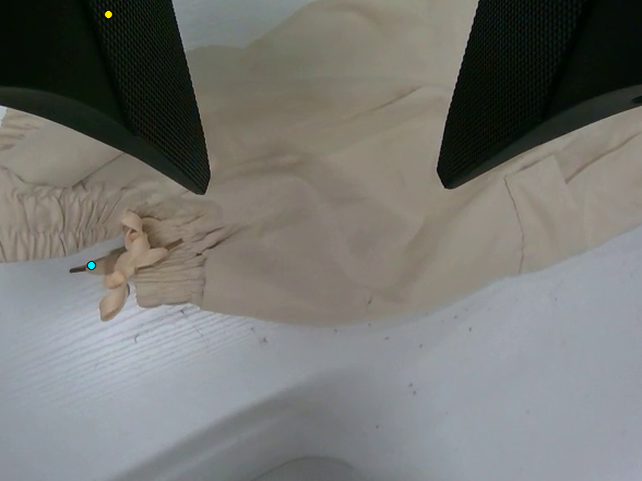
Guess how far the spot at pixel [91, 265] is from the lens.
roughly 0.295m
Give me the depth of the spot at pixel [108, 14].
roughly 0.075m
